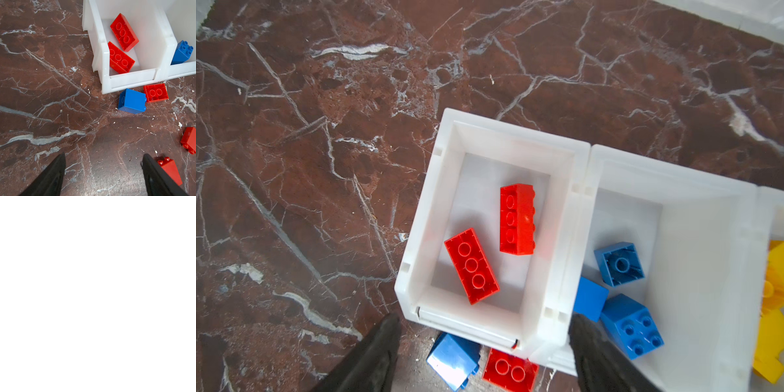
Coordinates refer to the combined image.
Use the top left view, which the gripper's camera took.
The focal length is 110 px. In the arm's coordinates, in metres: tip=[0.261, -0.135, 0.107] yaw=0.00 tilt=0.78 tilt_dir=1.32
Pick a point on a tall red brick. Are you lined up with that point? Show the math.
Tall red brick: at (169, 169)
Spot straight below the gripper: (88, 146)
Gap right in the picture ≈ 0.142 m
Gap up in the picture ≈ -0.039 m
Picture right, in the arm's axes = (cos(yaw), sin(yaw)) = (cos(0.00), sin(0.00)) = (1.000, 0.000)
Picture up, in the arm's axes = (-sin(yaw), cos(yaw)) = (0.000, 1.000)
Move = gap right × picture right + gap up × picture up = 0.142 × (1.000, 0.000) + (-0.039) × (0.000, 1.000) = (0.142, -0.039) m
Target = tip + move = (0.261, -0.135) + (0.142, -0.039) = (0.403, -0.174) m
Distance to move = √(0.142² + (-0.039)²) = 0.147 m
Lined up (within 0.02 m)? 0.147 ≥ 0.02, so no
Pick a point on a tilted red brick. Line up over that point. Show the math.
Tilted red brick: at (192, 140)
Spot straight below the gripper: (88, 146)
Gap right in the picture ≈ 0.205 m
Gap up in the picture ≈ 0.006 m
Picture right, in the arm's axes = (cos(yaw), sin(yaw)) = (cos(0.00), sin(0.00)) = (1.000, 0.000)
Picture up, in the arm's axes = (-sin(yaw), cos(yaw)) = (0.000, 1.000)
Move = gap right × picture right + gap up × picture up = 0.205 × (1.000, 0.000) + 0.006 × (0.000, 1.000) = (0.205, 0.006) m
Target = tip + move = (0.261, -0.135) + (0.205, 0.006) = (0.466, -0.129) m
Distance to move = √(0.205² + 0.006²) = 0.205 m
Already lined up (within 0.02 m)? 0.205 ≥ 0.02, so no
